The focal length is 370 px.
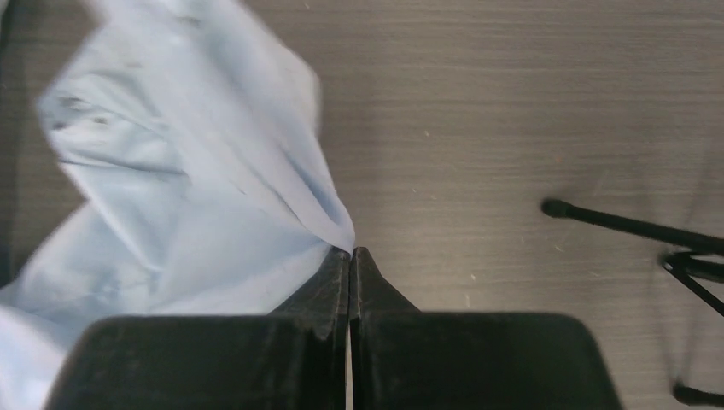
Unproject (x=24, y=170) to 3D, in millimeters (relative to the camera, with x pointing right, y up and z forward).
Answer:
(-308, 36, 338)

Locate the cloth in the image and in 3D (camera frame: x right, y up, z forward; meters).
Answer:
(171, 188), at (-0.154, 0.018, 0.303)

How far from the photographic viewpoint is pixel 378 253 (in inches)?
14.28

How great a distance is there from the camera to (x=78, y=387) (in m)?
0.03

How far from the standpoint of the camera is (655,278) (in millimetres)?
391

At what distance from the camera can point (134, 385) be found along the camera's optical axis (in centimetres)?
3.1

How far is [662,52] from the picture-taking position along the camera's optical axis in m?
0.38

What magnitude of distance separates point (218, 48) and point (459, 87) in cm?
22.2

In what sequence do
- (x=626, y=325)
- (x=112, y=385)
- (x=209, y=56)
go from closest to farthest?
(x=112, y=385) < (x=209, y=56) < (x=626, y=325)

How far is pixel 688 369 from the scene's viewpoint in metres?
0.40

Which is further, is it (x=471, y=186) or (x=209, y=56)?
(x=471, y=186)

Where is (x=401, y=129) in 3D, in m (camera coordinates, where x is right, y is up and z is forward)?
(0.043, 0.078, 0.360)

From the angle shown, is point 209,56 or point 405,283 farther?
point 405,283

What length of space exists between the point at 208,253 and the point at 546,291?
1.091 ft

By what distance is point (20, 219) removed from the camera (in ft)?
1.11

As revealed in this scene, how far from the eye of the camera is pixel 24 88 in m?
0.33

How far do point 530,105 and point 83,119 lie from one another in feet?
1.33

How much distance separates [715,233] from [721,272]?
9.0 cm
